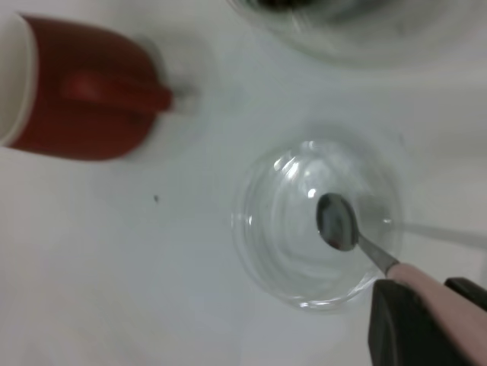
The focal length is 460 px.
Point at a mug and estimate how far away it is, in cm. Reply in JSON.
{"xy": [84, 97], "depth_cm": 25.6}
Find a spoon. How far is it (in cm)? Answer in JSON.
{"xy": [466, 329], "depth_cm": 11.3}
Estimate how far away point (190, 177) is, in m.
0.303
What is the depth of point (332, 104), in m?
0.235
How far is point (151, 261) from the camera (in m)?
0.328
